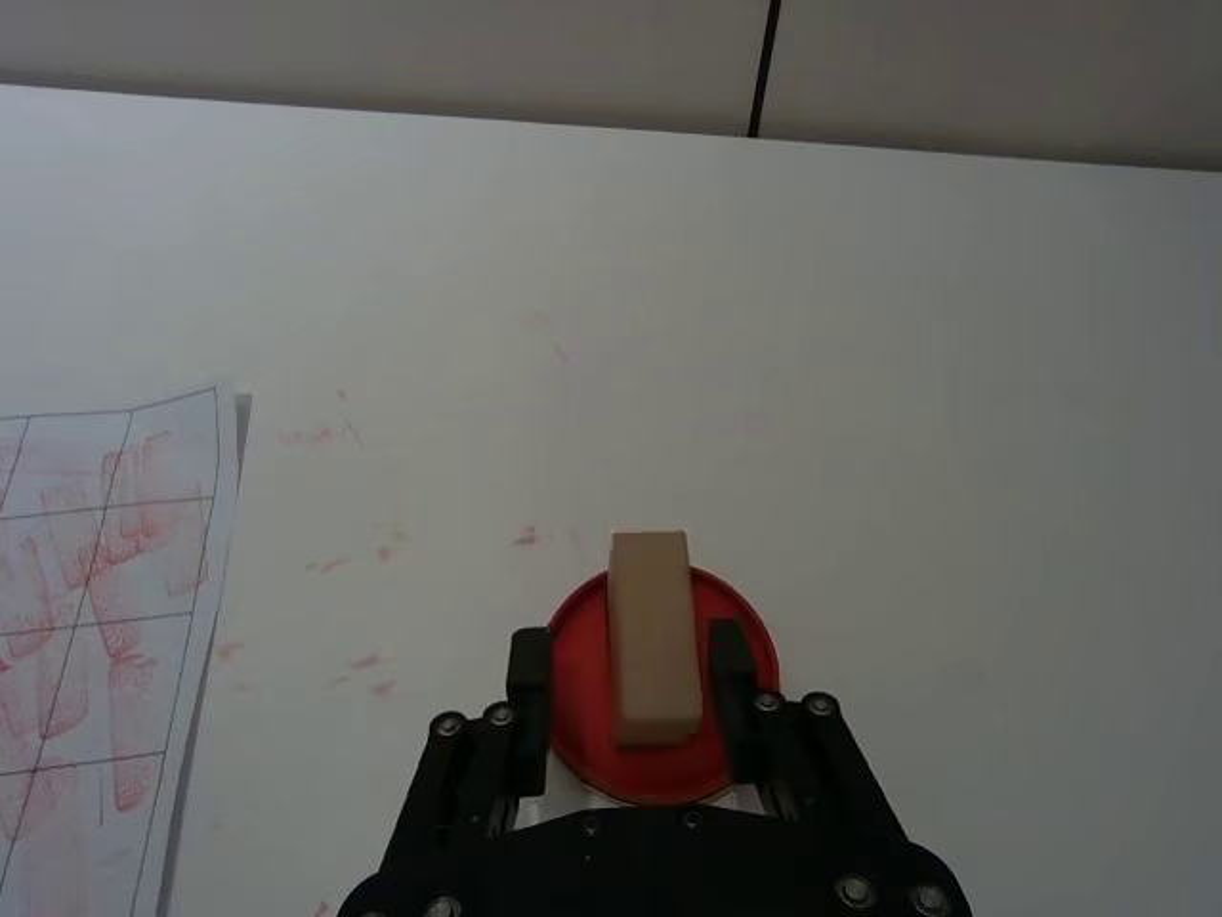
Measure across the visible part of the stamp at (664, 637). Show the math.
Physical size ~ 1.9 cm
Edge pixels: (612, 641), (696, 635)
Size in the image = sqrt((696 - 612)**2 + (641 - 635)**2) = 84 px
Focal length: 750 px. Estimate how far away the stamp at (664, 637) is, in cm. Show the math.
Distance = focal length * physical size / size in the image = 750 * 1.9 / 84 = 17.0 cm
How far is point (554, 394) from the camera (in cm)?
26.5
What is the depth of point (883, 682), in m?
0.218
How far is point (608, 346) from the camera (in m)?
0.274
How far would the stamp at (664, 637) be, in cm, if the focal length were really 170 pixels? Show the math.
Distance = focal length * physical size / size in the image = 170 * 1.9 / 84 = 3.8 cm
